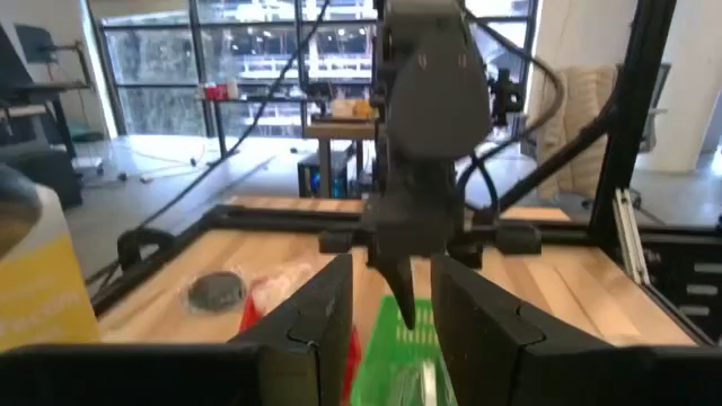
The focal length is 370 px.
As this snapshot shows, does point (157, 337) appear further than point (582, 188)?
No

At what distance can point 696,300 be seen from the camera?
0.622 meters

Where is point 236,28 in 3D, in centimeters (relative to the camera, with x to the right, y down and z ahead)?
(-154.9, -217.0, 442.6)

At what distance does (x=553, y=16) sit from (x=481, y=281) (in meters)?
4.186

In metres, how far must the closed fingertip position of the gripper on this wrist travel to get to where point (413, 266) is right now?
0.486

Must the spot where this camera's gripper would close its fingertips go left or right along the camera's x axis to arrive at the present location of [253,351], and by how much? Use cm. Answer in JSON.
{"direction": "left", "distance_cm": 2.0}

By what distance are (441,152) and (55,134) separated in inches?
176.76

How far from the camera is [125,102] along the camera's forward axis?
489.0 cm

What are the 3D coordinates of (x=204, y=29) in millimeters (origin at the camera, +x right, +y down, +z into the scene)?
(-1956, -2182, 4471)

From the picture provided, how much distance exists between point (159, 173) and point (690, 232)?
4.434m

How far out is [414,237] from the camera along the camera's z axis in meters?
0.247

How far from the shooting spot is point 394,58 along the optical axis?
10.99 inches

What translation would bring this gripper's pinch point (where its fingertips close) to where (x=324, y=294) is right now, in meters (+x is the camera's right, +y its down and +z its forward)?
(-0.018, -0.001, -0.034)

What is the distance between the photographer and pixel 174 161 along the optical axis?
169.66 inches

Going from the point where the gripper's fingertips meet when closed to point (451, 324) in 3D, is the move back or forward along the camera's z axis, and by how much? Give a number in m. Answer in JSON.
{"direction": "back", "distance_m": 0.023}

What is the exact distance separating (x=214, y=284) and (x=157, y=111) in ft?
17.129

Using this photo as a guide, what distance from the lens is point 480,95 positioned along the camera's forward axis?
0.215 m

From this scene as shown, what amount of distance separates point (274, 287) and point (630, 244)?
0.532m

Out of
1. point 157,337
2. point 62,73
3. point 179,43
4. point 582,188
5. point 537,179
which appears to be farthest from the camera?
point 179,43

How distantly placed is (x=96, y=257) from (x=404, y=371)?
104.24 inches

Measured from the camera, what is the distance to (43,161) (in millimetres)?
2951

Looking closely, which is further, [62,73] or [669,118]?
[62,73]

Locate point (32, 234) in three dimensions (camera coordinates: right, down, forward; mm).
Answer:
(-222, 18, 242)

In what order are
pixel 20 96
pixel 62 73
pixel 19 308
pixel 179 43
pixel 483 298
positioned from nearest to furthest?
pixel 483 298, pixel 19 308, pixel 20 96, pixel 62 73, pixel 179 43

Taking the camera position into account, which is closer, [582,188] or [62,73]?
[582,188]

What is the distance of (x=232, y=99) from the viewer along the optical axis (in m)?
4.216

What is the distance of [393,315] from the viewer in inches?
16.21
